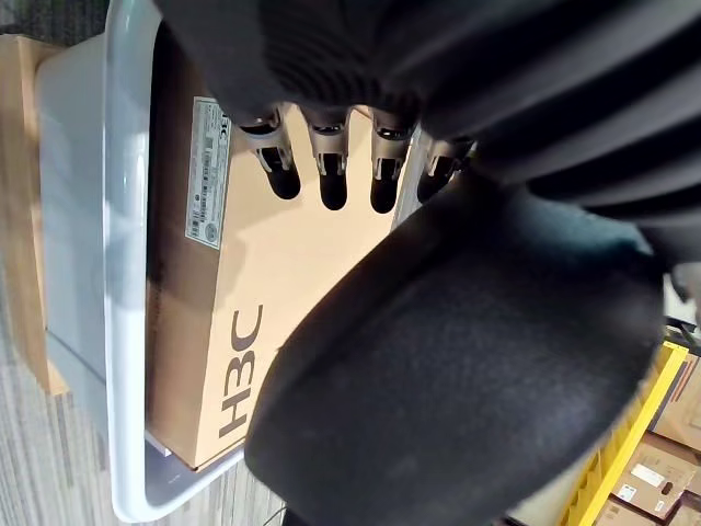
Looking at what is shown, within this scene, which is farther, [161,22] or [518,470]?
[161,22]

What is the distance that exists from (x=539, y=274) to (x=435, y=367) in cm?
3.0

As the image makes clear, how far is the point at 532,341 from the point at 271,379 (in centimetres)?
6.8

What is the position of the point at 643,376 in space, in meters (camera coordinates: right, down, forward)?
(0.061, 0.020, 0.072)

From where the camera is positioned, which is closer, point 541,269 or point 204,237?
point 541,269

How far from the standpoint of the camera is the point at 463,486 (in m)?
0.078

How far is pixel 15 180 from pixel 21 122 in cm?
7.6

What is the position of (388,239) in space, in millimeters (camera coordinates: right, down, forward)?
(8, -12, 90)

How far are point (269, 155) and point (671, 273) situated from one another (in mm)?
120

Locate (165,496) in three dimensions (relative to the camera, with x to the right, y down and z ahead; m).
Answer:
(-0.201, 0.224, 0.361)

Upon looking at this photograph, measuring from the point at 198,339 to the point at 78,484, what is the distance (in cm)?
77.9

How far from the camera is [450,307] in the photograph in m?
0.074

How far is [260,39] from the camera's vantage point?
6.3 cm

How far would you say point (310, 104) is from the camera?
81 mm

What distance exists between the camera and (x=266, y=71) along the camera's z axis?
0.072 m

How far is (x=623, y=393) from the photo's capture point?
0.238 ft

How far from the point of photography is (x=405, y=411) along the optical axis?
0.262 ft

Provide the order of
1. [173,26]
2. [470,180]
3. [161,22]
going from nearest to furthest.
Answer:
[173,26]
[470,180]
[161,22]

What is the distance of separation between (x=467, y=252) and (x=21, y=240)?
56.0 centimetres

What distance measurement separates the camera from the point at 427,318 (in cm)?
7.5

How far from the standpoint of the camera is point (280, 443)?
0.297 ft

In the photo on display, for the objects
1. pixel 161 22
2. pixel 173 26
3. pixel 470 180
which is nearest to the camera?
pixel 173 26

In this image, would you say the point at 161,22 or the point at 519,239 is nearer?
the point at 519,239
